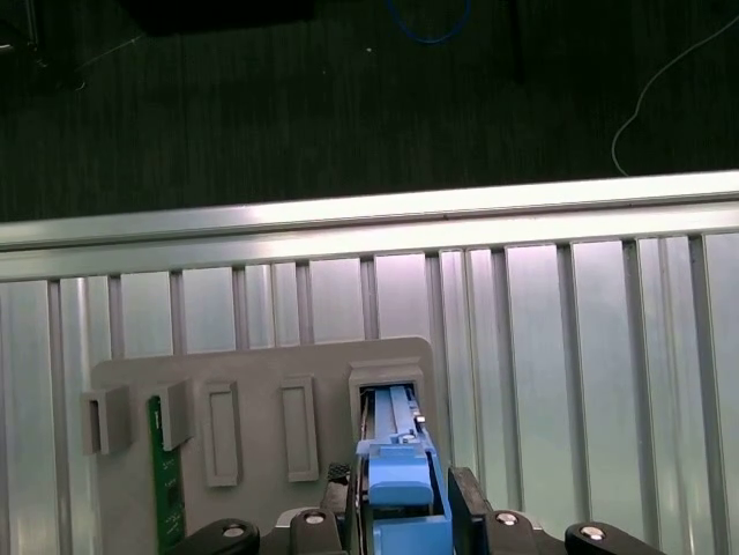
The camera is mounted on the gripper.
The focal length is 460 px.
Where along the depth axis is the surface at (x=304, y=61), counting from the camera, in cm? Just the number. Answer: 110.8
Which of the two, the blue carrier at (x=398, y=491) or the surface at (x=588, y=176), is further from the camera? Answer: surface at (x=588, y=176)
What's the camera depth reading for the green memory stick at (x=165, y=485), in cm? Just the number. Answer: 25.3
